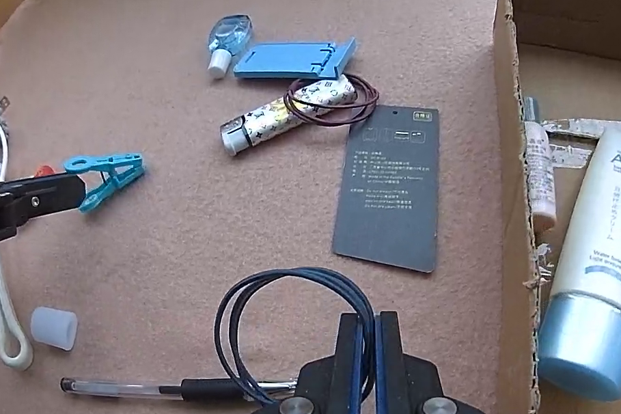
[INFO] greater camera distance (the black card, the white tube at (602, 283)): the black card
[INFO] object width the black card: 5 cm
